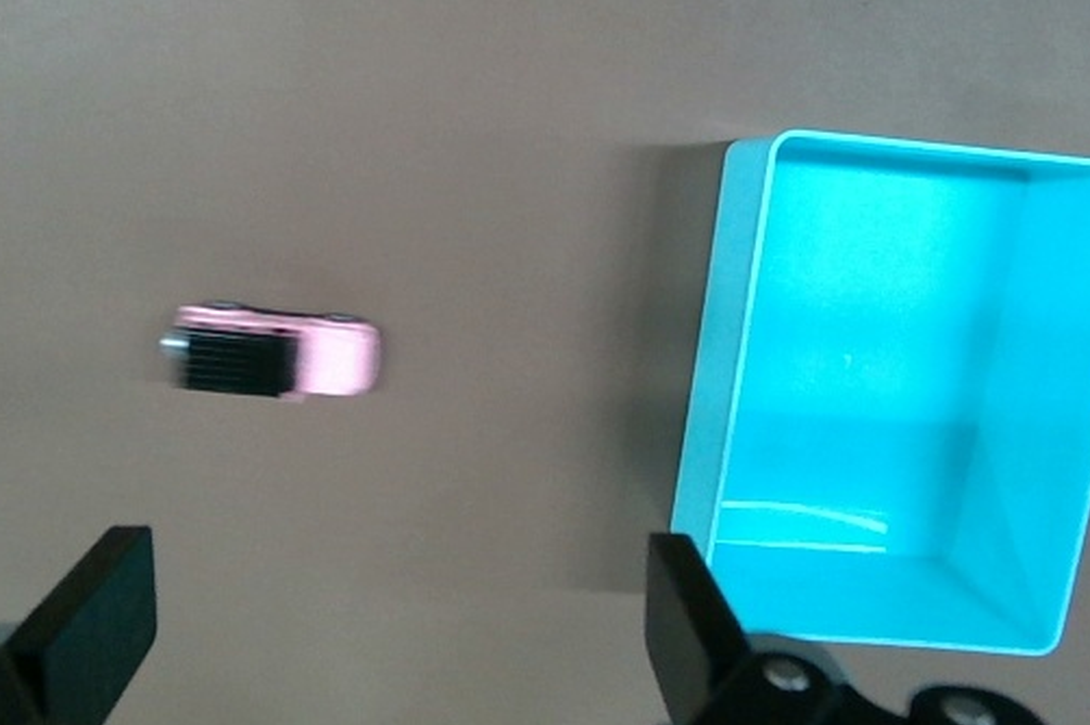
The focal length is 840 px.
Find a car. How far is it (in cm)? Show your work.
Pixel: (233, 348)
Edges: (266, 397), (274, 310)
Size in the image = √((274 − 266)² + (397 − 310)²) = 87 px
Physical size ≈ 5.8 cm
Depth = focal length × physical size ÷ size in the image = 840 × 5.8 ÷ 87 = 56.0 cm
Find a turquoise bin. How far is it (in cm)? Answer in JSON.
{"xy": [923, 304], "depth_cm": 60.0}
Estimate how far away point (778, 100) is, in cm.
57.1
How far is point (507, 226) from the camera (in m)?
0.58
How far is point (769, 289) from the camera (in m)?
0.59
